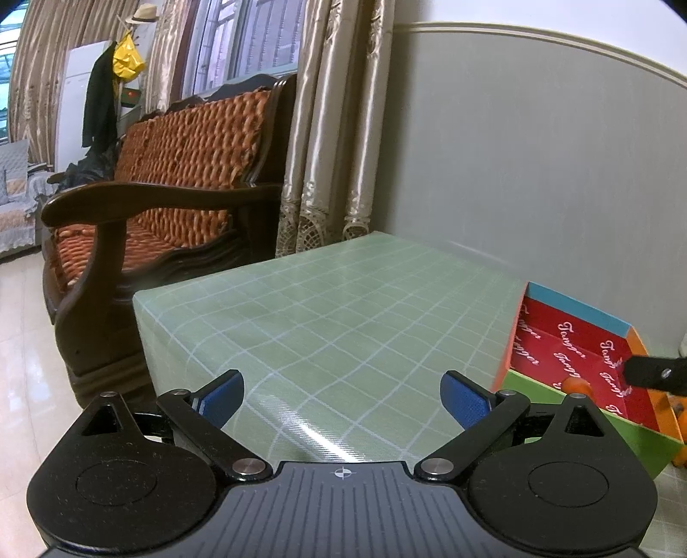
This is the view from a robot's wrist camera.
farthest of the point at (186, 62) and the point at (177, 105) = point at (186, 62)
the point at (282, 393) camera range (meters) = 0.215
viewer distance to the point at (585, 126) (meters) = 0.422
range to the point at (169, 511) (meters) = 0.042
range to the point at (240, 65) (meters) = 1.124
